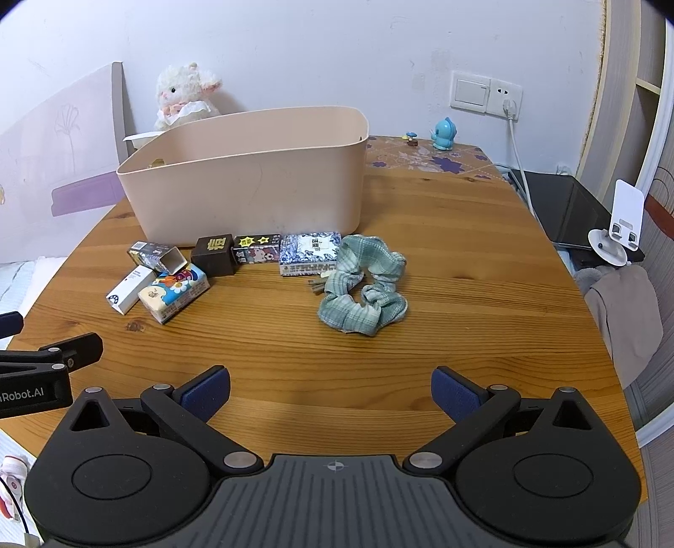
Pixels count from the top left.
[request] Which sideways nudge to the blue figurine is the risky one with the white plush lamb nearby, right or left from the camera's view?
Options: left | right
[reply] left
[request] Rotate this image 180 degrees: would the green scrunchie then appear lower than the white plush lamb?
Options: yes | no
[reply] no
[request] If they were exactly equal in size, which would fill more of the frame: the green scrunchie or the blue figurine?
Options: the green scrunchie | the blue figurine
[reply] the green scrunchie
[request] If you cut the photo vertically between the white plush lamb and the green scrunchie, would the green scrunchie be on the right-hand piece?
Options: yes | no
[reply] yes
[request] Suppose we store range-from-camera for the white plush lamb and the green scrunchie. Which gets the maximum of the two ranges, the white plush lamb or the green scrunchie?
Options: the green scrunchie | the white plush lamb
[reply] the white plush lamb
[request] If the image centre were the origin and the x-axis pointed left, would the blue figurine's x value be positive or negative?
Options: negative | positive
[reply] negative
